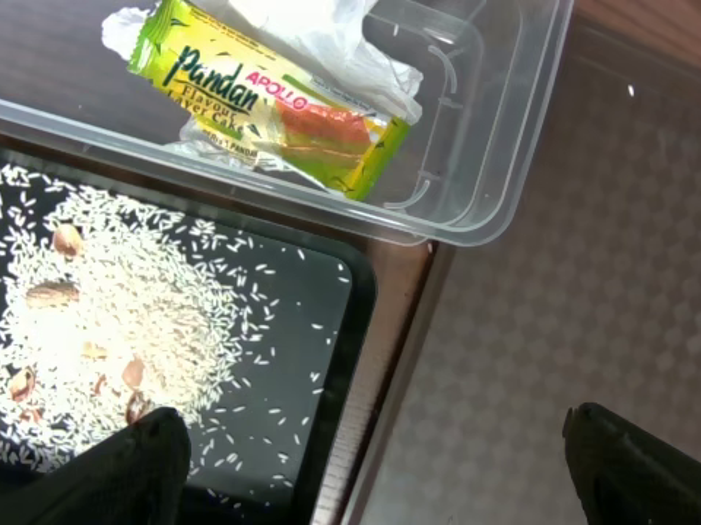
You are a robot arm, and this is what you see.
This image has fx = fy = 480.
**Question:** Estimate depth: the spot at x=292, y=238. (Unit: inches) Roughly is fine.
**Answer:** 11

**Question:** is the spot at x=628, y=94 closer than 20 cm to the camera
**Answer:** no

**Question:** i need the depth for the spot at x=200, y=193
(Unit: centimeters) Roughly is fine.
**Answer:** 28

